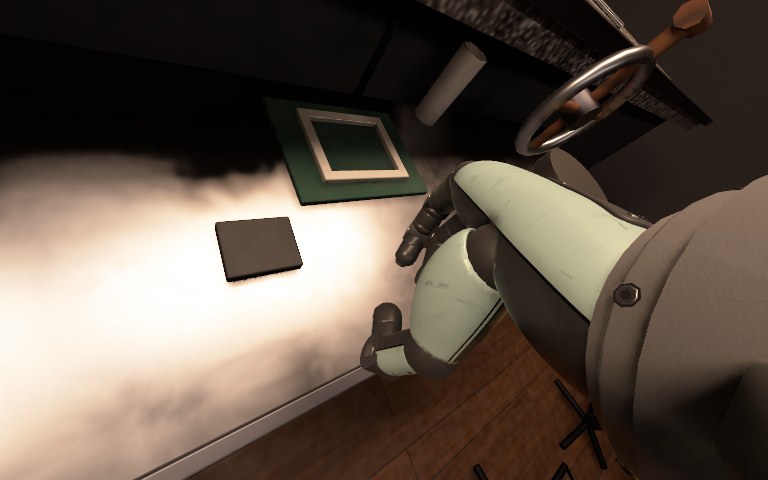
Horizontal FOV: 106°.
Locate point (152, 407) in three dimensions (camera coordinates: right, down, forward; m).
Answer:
(-0.138, 0.100, 0.174)

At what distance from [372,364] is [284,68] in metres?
0.395

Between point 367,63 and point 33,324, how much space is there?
43.6 cm

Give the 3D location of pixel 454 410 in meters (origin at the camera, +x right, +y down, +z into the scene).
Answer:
(0.296, 0.716, 1.228)

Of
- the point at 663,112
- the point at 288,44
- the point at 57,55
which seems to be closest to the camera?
the point at 57,55

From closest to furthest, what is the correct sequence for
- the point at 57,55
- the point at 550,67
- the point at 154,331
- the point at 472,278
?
the point at 472,278
the point at 154,331
the point at 57,55
the point at 550,67

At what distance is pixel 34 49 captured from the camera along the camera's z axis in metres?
0.234

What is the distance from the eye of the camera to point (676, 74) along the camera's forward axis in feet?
6.194

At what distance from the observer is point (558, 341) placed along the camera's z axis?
0.060 metres

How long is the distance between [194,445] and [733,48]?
114.34 inches

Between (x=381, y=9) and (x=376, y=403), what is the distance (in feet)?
3.758

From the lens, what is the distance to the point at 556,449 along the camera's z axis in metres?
1.404

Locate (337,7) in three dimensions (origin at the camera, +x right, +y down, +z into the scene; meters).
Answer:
(-0.054, -0.270, 0.339)

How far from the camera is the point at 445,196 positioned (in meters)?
0.152

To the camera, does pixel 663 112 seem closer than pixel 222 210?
No

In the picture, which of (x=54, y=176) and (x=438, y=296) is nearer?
(x=438, y=296)

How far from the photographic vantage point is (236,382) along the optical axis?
0.657ft

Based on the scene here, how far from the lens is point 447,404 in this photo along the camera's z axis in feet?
4.019

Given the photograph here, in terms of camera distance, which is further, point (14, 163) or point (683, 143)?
point (683, 143)

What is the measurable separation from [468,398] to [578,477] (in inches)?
27.98

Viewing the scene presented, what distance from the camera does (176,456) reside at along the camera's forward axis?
0.170m

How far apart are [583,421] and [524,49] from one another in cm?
181.5

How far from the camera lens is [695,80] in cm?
182.9
